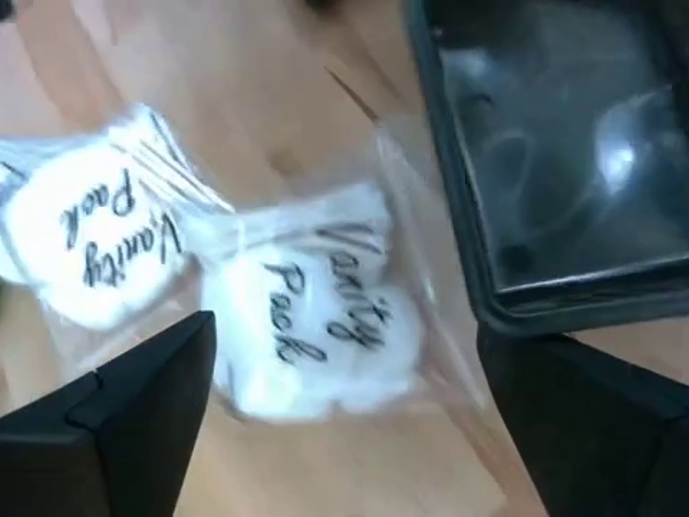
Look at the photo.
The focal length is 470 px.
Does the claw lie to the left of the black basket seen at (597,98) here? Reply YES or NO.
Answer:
YES
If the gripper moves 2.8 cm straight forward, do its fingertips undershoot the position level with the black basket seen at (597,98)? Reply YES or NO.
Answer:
YES
